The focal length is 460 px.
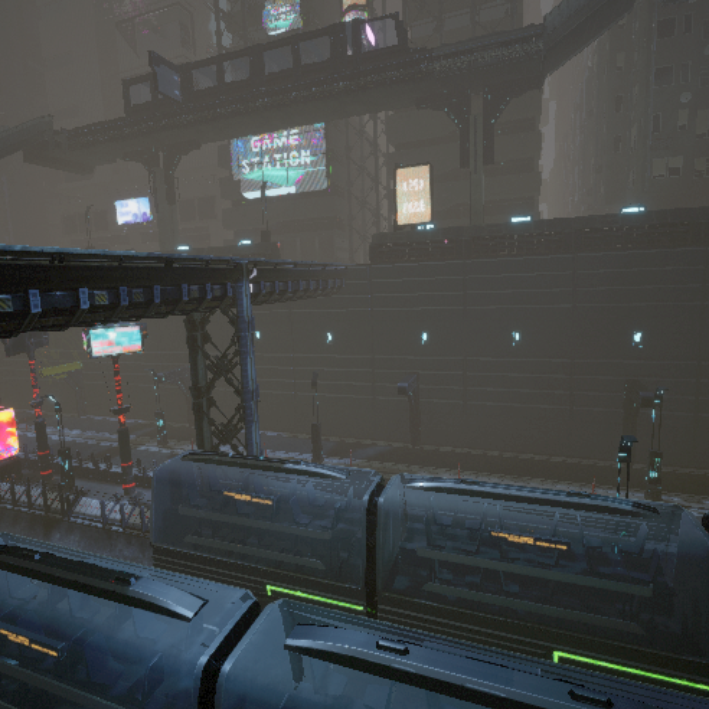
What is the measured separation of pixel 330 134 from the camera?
1587 inches

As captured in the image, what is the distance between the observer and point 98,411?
40.4 metres

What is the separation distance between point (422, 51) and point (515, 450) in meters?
25.1

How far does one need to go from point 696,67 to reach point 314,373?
32232mm

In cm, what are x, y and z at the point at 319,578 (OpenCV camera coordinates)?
(-112, 682, 1422)

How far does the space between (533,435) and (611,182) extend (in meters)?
22.7

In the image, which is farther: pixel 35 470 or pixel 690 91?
pixel 690 91

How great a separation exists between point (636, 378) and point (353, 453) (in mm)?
16845

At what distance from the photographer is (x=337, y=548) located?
51.7ft

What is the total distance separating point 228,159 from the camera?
144 ft

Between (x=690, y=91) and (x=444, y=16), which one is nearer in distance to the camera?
(x=690, y=91)

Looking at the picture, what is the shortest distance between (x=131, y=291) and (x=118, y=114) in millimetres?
51620

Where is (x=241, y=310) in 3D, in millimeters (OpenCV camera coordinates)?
(-4729, -1839, 18850)

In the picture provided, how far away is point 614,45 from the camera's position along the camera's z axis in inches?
1418

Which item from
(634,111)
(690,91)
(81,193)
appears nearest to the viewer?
(690,91)

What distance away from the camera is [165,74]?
31.1 m

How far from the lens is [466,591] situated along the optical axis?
12961 mm

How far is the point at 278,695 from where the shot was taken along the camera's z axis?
30.9 ft

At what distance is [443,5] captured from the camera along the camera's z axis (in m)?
36.0

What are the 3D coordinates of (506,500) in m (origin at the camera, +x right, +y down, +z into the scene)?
(4.14, 4.01, 13.05)

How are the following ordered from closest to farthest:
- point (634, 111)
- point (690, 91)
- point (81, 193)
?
point (690, 91), point (634, 111), point (81, 193)

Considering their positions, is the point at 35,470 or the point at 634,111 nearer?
the point at 35,470

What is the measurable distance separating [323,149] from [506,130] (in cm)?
1527
